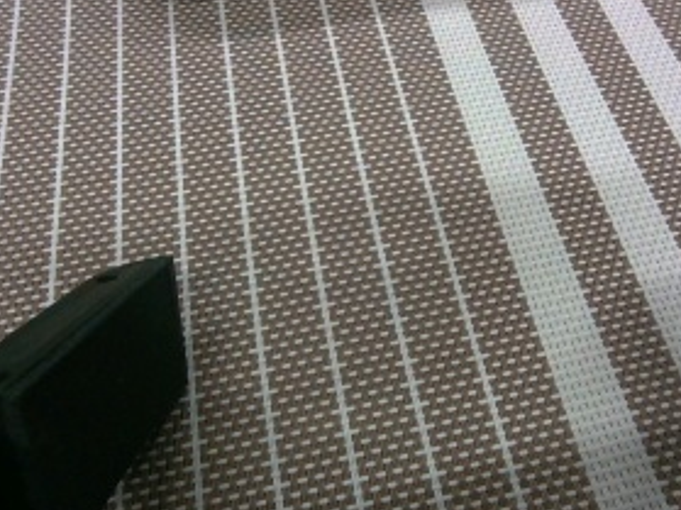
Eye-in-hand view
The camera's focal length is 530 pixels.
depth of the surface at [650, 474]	8.3 centimeters.
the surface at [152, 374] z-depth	7.9 centimeters.
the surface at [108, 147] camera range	12.1 centimeters.
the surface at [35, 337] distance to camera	6.4 centimeters.
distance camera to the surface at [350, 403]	9.2 centimeters.
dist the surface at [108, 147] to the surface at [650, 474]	12.5 centimeters.
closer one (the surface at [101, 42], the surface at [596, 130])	The surface at [596, 130].
